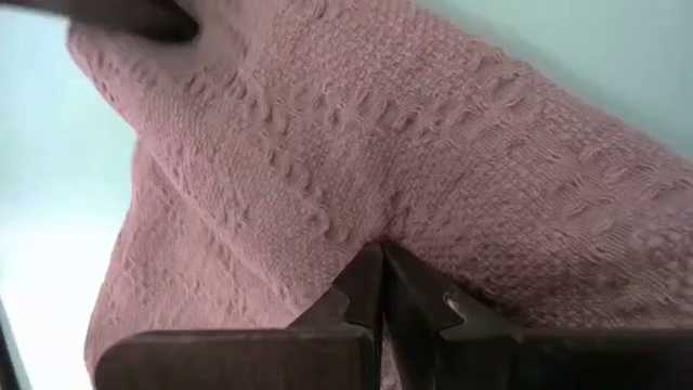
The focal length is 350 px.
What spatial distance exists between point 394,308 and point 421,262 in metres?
0.013

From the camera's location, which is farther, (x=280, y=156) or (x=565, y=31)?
(x=280, y=156)

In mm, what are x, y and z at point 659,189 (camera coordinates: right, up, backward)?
(69, 2, -77)

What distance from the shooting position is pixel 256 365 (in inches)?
1.43

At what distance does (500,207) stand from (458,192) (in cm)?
1.1

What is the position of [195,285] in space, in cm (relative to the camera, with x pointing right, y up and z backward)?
(-6.2, -3.5, -14.0)

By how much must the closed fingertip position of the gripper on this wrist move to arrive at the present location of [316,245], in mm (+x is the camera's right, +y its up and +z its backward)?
(-21, 4, -4)

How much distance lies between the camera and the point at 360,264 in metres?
0.087

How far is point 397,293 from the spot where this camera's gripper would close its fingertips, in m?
0.027

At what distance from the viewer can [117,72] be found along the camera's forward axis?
146 millimetres

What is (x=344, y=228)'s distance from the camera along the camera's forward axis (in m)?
0.110

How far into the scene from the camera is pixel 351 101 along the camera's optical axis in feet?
0.358

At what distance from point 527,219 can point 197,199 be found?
114 millimetres

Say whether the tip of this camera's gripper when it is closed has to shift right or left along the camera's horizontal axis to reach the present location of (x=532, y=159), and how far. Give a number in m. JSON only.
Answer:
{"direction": "right", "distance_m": 0.036}

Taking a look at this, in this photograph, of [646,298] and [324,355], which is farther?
[646,298]

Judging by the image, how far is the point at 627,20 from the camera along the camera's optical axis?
3.11 inches

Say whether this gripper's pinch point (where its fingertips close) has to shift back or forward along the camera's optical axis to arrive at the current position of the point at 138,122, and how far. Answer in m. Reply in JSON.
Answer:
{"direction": "forward", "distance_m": 0.034}

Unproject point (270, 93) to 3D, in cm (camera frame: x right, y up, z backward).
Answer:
(-2.8, 3.7, -12.3)

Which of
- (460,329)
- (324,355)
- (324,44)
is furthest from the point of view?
(324,44)

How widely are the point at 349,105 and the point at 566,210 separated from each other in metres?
0.067

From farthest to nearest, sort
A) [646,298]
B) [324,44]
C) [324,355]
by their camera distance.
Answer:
[324,44]
[646,298]
[324,355]

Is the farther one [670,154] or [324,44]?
[324,44]

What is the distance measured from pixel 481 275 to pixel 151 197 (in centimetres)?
13.6

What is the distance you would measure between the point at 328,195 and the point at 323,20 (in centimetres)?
5.8

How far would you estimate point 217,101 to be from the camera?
131mm

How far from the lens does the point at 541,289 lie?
8.7cm

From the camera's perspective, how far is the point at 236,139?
127mm
